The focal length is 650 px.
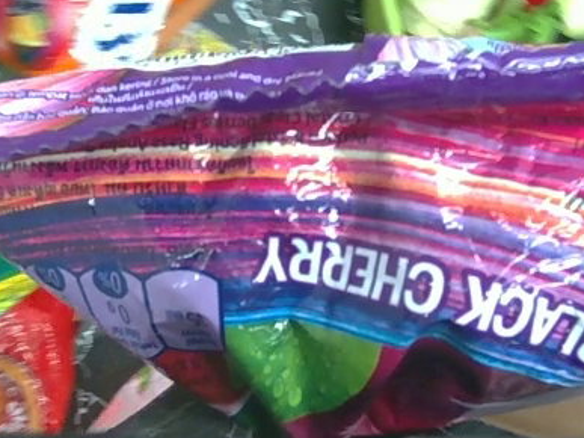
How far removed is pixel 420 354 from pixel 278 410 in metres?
0.02

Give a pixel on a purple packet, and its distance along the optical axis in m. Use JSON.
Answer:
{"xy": [516, 219], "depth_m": 0.071}

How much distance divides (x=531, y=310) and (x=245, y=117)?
39mm

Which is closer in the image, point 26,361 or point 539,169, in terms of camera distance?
point 539,169

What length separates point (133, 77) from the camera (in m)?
0.08

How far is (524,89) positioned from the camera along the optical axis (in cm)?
7.1

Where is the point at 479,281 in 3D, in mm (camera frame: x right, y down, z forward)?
(21, 7, 71)

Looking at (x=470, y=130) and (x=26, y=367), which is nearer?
(x=470, y=130)

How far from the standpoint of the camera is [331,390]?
3.07 inches

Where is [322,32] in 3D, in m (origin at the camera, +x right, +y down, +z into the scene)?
(0.027, -0.164, 0.583)

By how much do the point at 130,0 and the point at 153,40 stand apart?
22 mm

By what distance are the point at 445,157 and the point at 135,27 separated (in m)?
0.29

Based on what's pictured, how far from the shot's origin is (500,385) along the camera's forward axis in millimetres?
75

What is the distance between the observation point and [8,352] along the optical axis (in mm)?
385

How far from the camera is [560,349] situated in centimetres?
7.3

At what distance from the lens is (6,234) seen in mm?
84

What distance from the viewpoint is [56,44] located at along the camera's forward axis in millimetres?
322
